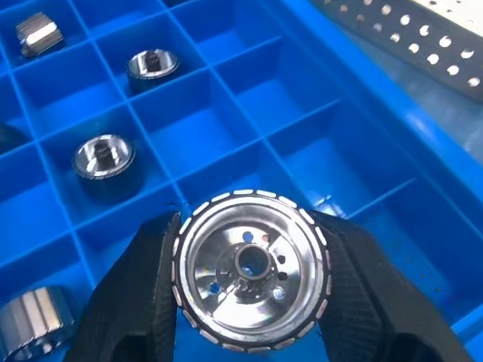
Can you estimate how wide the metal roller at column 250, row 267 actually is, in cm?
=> 3.6
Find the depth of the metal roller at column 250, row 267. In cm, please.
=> 8.4
